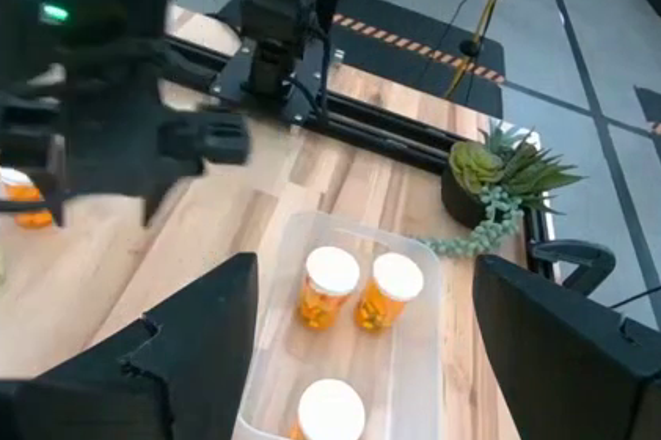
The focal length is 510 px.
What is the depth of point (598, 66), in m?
3.109
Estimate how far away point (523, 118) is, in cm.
247.4
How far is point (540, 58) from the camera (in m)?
3.001
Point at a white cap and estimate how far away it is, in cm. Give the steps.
Position in the image: (330, 409)
Edge pixels: (299, 414), (365, 414)
Span in the image = 365 - 299 = 66 px
Physical span ≈ 4.5 cm
Depth = focal length * physical span / span in the image = 510 * 4.5 / 66 = 34.8 cm
